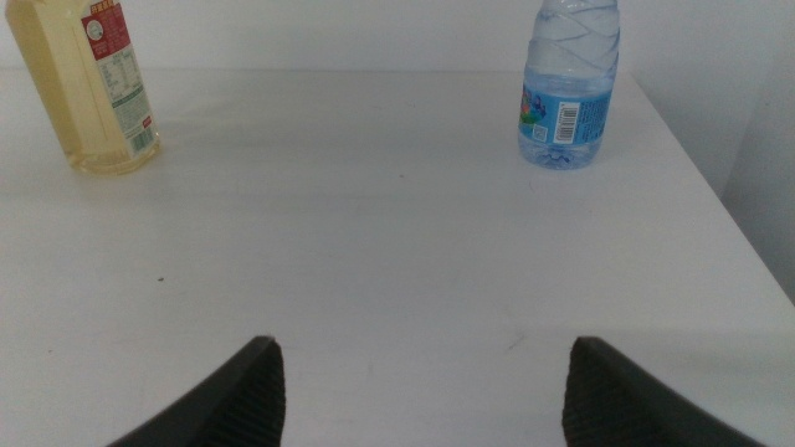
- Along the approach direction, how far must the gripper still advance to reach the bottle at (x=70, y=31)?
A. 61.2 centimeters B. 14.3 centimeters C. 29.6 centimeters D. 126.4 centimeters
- C
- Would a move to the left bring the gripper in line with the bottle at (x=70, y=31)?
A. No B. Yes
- B
